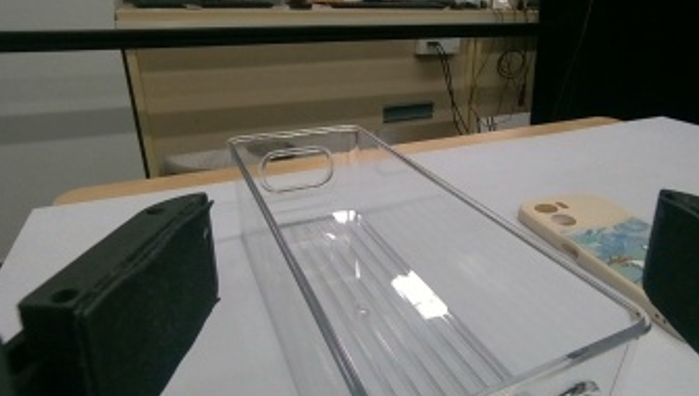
Under 16 cm from the camera, the tray at <398, 284>?

No

I need the actual distance from the case at <591, 234> to the tray at <398, 284>, not the on-screen one.

14.9 cm

Measure the point at <587, 99> to the point at <581, 282>, straight line.

150.8 cm

Does the camera see the point at <479, 128> at a greater distance than the case at <591, 234>?

Yes

Measure the straight-line distance from the point at <629, 126> to the point at <606, 53>.

91.6 cm

Tell me how far into the scene the point at <581, 282> sits, measured from the camera.

16.1 cm

